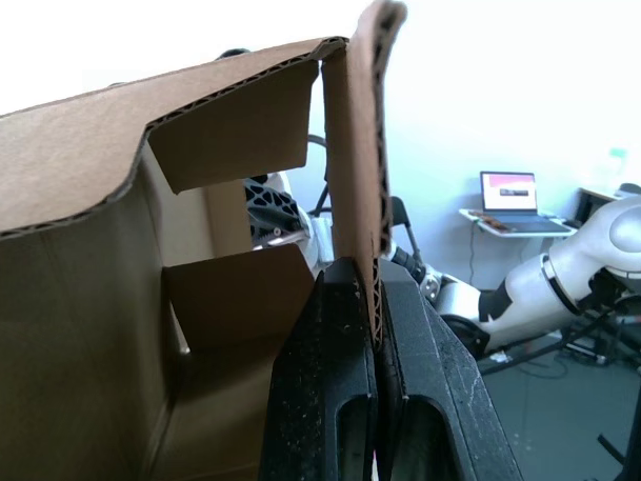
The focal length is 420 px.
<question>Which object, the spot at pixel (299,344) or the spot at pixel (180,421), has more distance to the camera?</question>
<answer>the spot at pixel (180,421)</answer>
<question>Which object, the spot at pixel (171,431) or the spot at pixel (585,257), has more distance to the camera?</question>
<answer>the spot at pixel (585,257)</answer>
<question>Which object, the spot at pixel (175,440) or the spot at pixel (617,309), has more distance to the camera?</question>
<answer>the spot at pixel (617,309)</answer>
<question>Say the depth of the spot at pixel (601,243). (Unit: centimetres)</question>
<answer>32.2 centimetres</answer>
